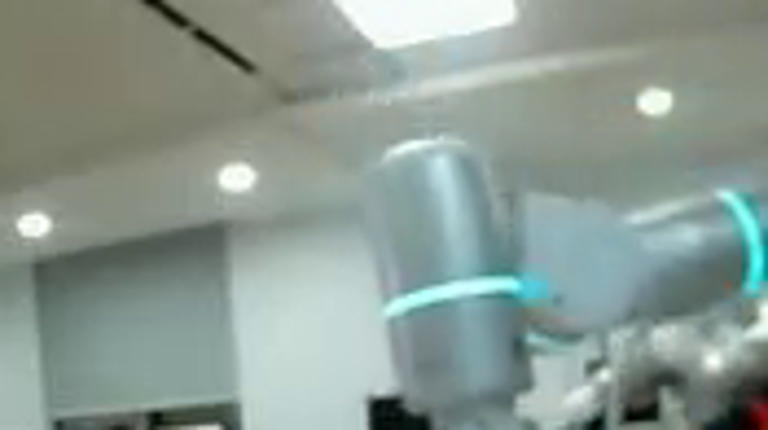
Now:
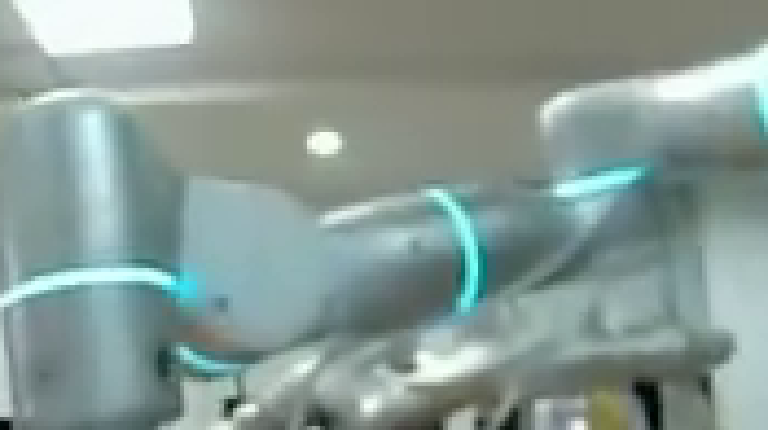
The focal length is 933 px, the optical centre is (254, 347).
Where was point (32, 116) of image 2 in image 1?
[388, 162]
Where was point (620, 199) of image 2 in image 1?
out of view
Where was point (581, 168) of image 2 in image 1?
out of view
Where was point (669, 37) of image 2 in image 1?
out of view
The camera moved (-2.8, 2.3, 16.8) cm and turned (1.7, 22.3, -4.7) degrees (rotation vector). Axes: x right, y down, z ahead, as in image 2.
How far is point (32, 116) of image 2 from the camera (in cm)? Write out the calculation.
Match in image 1: (388, 162)
Lens distortion: too large to triangulate
Depth by eye: about 50.3 cm
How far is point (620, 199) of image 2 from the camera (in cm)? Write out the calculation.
Match in image 1: out of view, so can't triangulate
Depth by eye: about 72.3 cm
